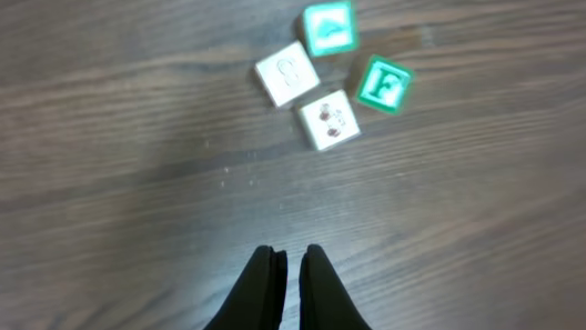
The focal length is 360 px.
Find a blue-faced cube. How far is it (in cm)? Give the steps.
Location: (327, 17)
Endpoints: (305, 32), (356, 24)
Size in the image = √((356 − 305)² + (32 − 24)²) = 52 px
Physical size ≈ 3.2 cm
Depth = focal length × physical size / size in the image = 360 × 3.2 / 52 = 22.2 cm
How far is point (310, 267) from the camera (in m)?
0.08
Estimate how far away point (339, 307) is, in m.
0.06
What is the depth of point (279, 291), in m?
0.08
